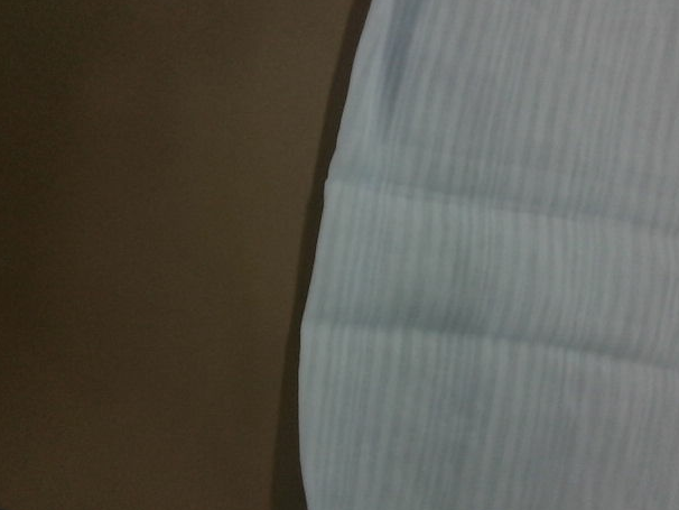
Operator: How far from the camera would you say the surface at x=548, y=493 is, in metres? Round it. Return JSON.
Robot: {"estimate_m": 0.16}
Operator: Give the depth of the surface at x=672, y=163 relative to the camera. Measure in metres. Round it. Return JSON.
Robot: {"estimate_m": 0.17}
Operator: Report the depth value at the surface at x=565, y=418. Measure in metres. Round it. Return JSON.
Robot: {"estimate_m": 0.16}
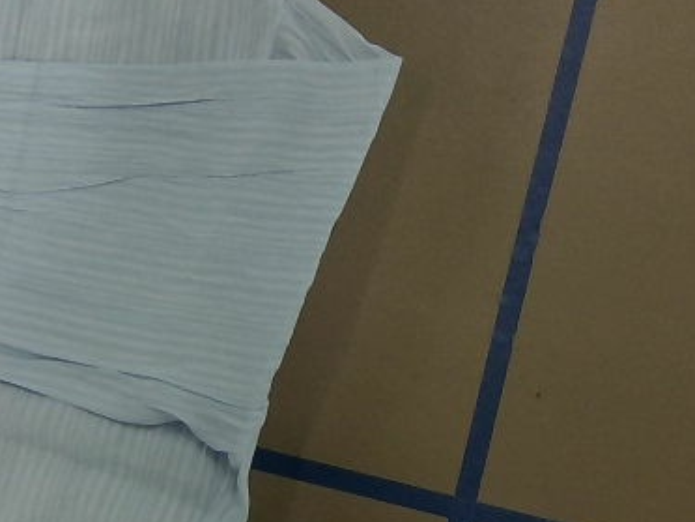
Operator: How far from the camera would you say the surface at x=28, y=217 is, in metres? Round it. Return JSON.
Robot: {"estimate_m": 0.39}
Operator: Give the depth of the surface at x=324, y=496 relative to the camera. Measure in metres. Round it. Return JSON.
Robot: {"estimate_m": 0.38}
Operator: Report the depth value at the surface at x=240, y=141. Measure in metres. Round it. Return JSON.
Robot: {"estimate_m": 0.39}
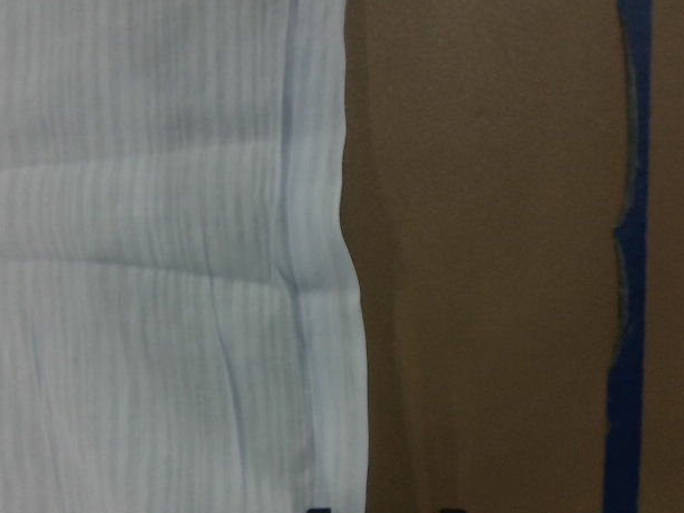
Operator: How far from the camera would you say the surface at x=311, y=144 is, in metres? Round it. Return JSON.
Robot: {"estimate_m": 0.15}
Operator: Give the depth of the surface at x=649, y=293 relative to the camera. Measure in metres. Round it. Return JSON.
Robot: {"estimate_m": 0.15}
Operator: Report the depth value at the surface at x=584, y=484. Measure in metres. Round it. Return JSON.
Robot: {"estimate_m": 0.15}
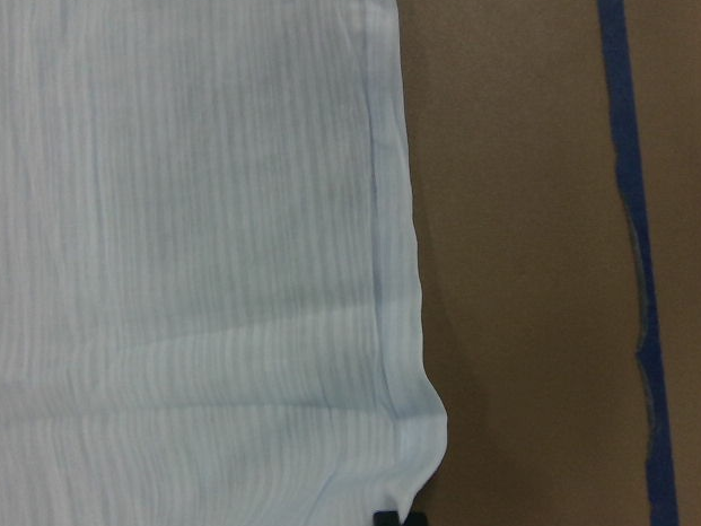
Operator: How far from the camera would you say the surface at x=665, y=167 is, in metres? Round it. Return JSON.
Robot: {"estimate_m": 0.20}
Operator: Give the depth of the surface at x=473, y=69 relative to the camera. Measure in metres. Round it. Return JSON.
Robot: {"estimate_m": 0.21}
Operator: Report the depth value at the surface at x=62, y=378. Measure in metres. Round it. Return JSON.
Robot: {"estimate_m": 0.22}
